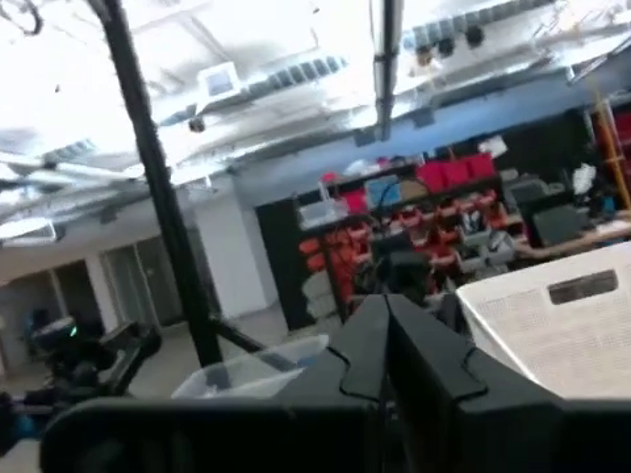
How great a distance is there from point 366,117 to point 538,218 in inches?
123.81

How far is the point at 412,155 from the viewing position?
5.02 meters

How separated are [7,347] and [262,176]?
338.0 centimetres

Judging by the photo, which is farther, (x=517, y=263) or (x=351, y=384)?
(x=517, y=263)

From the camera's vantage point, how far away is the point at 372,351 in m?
0.07

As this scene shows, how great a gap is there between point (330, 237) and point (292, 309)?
88.17 inches

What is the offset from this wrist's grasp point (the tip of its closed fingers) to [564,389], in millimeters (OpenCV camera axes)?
(284, 166, 381)

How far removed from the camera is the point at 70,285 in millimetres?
4891

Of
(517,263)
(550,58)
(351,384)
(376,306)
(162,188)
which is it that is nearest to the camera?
(351,384)

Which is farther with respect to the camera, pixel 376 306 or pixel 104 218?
pixel 104 218

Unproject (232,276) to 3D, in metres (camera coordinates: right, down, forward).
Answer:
(-0.987, 0.480, 5.132)

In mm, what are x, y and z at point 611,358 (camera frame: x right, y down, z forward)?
(355, 145, 481)

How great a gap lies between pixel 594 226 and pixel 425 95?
3136 millimetres

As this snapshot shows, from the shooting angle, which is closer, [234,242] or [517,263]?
[517,263]

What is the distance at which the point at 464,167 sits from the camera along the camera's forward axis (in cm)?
243.5

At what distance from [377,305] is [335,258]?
9.047 feet

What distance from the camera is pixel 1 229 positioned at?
487.8 centimetres

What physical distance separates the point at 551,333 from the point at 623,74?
18.460ft

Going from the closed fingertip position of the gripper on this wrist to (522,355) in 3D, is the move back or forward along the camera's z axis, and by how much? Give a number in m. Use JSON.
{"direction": "forward", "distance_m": 0.391}

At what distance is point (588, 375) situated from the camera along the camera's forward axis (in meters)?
0.49

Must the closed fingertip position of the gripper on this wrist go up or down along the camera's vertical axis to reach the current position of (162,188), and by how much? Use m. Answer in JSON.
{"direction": "up", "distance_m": 0.109}

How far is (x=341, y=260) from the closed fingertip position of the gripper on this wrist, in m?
2.70

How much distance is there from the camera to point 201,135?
485.8cm

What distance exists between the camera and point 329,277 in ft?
9.53

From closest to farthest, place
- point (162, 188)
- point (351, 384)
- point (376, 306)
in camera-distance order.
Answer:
point (351, 384)
point (376, 306)
point (162, 188)

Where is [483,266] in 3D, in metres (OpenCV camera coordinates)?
(0.915, 0.161, 2.256)

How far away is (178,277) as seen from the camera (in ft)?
2.69
